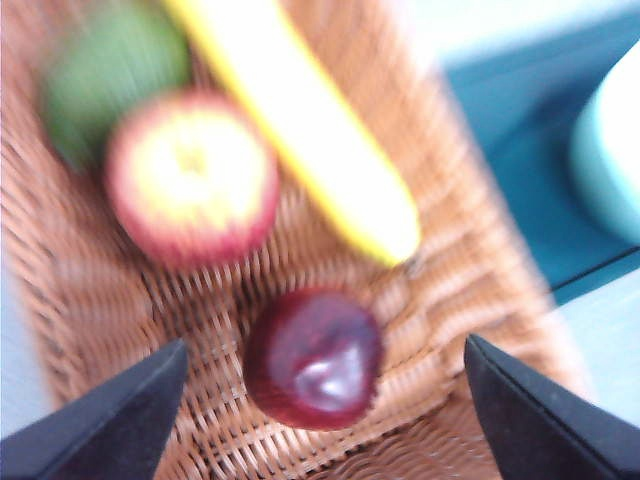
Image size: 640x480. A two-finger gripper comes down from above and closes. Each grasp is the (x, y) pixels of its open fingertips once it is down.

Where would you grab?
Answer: [[302, 271], [318, 455]]

